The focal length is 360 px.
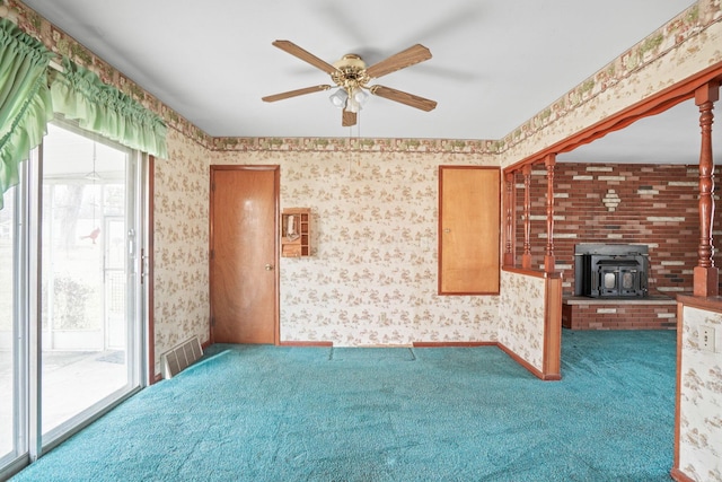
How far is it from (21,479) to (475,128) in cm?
417

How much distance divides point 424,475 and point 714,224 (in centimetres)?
596

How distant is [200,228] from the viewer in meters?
3.82

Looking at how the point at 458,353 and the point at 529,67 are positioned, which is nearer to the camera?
the point at 529,67

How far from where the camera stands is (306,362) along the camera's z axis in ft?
11.5

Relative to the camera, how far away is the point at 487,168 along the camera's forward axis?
13.4 feet

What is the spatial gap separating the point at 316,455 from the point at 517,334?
2.44 m

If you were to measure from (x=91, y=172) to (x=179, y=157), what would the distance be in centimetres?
100

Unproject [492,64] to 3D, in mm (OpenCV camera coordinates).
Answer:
(870, -1165, 2357)

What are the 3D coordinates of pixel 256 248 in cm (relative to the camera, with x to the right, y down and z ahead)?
(-118, 9, 404)

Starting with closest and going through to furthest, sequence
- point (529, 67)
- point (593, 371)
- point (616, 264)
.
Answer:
point (529, 67), point (593, 371), point (616, 264)

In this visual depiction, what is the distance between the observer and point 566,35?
202cm

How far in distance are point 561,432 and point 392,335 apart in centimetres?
202

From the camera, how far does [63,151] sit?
2.23 meters

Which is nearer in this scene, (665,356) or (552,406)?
(552,406)

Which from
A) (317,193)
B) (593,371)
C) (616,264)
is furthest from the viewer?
(616,264)

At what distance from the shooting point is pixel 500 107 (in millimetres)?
3098

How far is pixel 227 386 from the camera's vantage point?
2.91m

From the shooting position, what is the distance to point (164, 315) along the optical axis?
3.13 meters

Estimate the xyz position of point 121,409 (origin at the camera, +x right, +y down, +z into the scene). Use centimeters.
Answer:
(-171, 120, 254)

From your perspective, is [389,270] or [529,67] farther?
[389,270]

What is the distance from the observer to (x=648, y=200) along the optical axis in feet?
16.2

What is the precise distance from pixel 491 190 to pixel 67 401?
4.19 meters
